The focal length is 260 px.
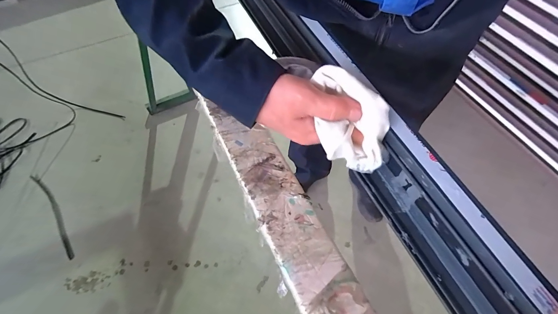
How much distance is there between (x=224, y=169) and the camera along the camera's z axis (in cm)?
119.6

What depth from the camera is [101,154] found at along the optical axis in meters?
1.288

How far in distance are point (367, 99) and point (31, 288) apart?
4.449 feet

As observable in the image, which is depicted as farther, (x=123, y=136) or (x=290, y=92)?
(x=123, y=136)

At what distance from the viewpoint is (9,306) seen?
94.9cm

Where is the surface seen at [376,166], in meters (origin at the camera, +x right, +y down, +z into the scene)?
(0.100, 0.010, 0.267)

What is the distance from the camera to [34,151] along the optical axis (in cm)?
129.8

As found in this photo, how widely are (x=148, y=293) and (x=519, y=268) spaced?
3.615ft

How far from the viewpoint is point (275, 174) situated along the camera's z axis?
316 mm

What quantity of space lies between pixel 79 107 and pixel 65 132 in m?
0.160

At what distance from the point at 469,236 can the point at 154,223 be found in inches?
44.15

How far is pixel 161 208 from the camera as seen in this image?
1.112 meters

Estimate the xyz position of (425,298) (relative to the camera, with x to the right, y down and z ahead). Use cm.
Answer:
(55.8, 53.9, 99.2)

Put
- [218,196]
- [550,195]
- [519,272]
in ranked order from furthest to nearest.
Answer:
[550,195]
[218,196]
[519,272]

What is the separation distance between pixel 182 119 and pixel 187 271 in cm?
76.1

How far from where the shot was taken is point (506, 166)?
1409 millimetres

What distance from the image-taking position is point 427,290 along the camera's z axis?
3.310ft

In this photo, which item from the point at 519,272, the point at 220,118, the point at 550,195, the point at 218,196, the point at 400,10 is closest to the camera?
the point at 519,272

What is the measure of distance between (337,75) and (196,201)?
101.4 centimetres

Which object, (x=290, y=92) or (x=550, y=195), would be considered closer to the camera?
(x=290, y=92)

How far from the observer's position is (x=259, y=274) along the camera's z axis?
100.7 centimetres

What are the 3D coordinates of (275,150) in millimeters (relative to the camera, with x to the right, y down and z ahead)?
(-5, -9, 333)

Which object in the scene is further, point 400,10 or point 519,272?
point 400,10
